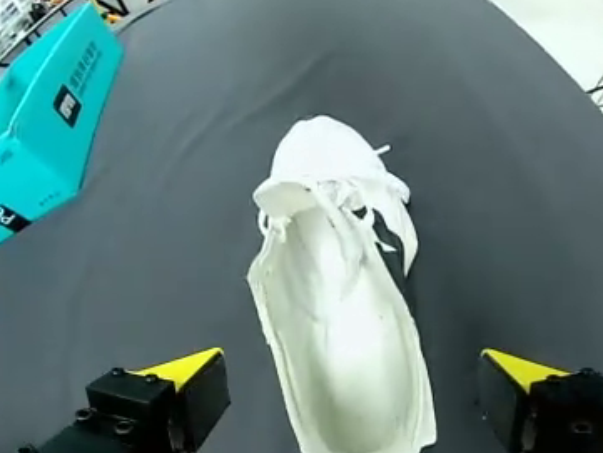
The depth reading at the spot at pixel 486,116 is 31.9 cm.
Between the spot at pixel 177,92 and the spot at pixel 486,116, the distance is 42.4 cm.
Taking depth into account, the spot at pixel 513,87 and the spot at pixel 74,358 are 59.0 cm apart.
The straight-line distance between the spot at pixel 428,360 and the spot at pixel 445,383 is 2.2 cm.
